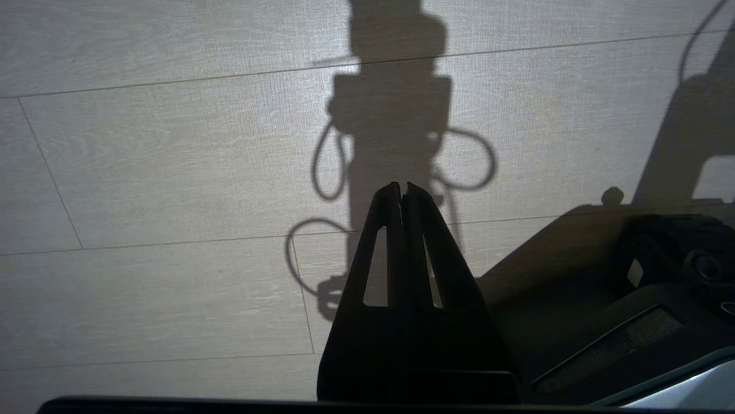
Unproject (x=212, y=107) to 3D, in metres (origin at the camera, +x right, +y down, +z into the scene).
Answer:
(-0.178, -0.118, 0.424)

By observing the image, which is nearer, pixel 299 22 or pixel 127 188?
pixel 299 22

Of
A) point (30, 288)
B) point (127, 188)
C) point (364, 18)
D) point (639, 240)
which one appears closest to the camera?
point (364, 18)

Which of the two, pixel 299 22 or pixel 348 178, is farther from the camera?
pixel 348 178

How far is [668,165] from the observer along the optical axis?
1.440ft

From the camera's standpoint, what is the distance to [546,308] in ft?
1.512

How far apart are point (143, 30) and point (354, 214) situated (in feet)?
1.004

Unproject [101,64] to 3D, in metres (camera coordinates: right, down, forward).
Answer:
(-0.295, -0.162, 0.409)

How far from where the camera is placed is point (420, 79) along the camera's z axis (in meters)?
0.409

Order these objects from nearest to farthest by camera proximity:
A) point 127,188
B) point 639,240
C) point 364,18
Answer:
point 364,18
point 639,240
point 127,188

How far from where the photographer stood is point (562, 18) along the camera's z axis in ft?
1.255

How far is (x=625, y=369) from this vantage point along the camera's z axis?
0.886 ft

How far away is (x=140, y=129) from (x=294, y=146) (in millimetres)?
182

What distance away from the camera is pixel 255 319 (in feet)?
1.763

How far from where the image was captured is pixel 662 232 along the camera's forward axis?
1.312 ft

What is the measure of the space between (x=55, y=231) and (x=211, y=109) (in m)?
0.284

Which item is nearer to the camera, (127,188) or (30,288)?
(127,188)

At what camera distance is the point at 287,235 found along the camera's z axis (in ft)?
1.587

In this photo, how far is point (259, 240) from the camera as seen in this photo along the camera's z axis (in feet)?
1.597

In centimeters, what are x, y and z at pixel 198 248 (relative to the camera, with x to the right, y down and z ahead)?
(-22.6, 5.0, 49.5)

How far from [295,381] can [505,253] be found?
0.374 metres

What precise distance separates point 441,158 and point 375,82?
0.117 metres

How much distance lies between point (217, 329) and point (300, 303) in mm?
135
